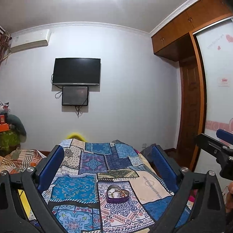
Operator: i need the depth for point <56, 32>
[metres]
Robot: 1.33 m
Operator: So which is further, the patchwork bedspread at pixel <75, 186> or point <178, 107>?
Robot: point <178, 107>
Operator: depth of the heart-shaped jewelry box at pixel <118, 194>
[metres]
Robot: 0.39 m
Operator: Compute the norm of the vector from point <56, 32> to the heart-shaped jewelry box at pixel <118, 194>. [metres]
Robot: 2.35 m
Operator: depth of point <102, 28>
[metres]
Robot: 1.56 m
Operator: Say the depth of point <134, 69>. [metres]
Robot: 1.79 m
